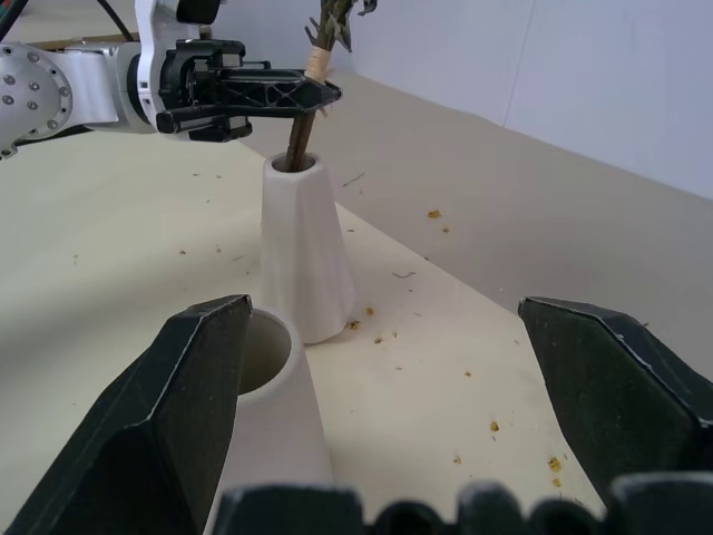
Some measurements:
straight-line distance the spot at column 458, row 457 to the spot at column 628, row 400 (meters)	0.24
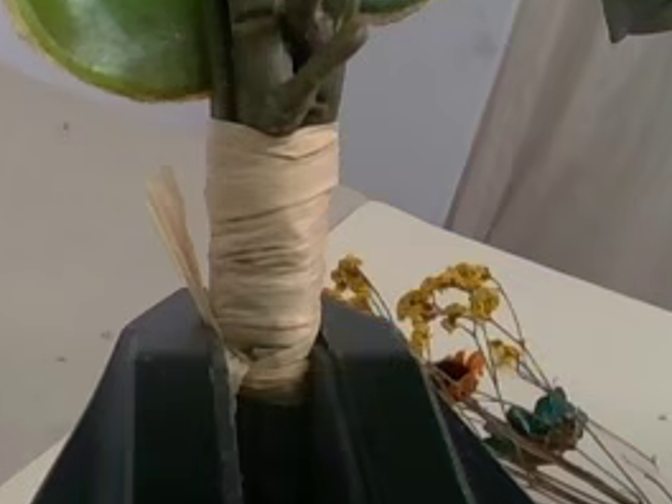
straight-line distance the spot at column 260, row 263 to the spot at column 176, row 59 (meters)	0.02
